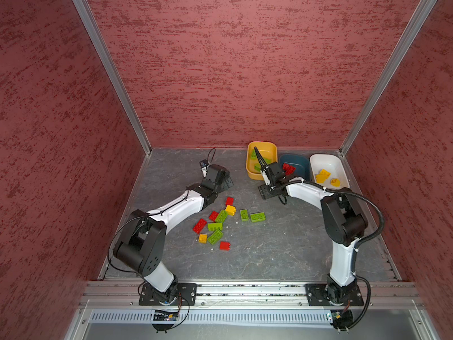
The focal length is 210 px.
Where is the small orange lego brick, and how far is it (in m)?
(202, 238), 0.883 m
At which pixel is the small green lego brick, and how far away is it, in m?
(244, 214), 0.947 m
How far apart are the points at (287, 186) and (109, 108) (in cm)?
83.4
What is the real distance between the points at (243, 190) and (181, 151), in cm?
46.1
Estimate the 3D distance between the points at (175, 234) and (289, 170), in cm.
65.3
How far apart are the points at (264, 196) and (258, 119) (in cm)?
43.2
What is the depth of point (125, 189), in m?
1.037
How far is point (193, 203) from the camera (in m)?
0.595
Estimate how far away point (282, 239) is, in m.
0.897
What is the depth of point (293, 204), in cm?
100.3
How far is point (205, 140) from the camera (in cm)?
123.0
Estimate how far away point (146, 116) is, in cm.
109.5
